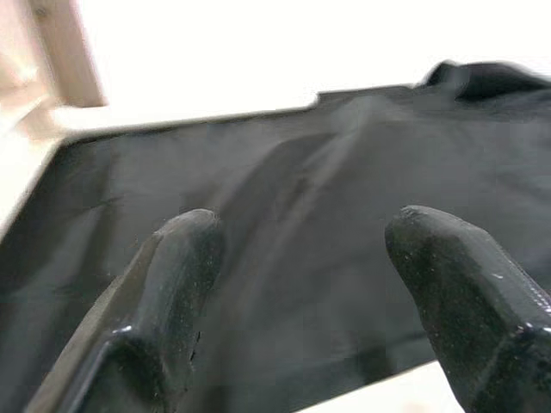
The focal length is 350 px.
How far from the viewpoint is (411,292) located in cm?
8.9

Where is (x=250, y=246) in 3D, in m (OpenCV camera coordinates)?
(-0.019, 0.027, 0.228)

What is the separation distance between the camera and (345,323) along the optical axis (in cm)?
17.3

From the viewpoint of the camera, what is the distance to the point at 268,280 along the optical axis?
201 millimetres

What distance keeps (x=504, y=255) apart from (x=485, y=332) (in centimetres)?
1.6

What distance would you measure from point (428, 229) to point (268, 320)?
0.376ft

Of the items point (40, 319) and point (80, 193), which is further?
point (80, 193)

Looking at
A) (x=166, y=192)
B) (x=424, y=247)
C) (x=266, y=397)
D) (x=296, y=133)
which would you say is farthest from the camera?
(x=296, y=133)

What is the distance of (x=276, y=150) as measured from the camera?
37.2 centimetres

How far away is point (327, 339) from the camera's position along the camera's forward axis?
164mm

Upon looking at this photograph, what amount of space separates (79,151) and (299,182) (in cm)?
26.6

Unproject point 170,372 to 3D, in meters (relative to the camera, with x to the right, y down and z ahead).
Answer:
(-0.019, 0.030, 0.062)

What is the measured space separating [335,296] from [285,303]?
2.7cm

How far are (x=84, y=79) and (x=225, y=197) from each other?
1.003 ft

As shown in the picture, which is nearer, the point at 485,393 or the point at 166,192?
the point at 485,393

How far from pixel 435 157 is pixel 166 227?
33.3 cm

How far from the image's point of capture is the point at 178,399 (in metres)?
0.068

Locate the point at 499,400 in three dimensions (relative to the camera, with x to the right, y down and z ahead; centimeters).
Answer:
(3.9, 3.4, 6.1)

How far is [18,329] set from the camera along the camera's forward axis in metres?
0.167

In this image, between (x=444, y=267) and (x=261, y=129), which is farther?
(x=261, y=129)

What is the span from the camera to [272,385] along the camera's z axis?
0.476 feet

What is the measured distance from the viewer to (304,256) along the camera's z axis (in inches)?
8.59

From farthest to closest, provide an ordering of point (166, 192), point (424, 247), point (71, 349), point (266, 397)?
1. point (166, 192)
2. point (266, 397)
3. point (424, 247)
4. point (71, 349)
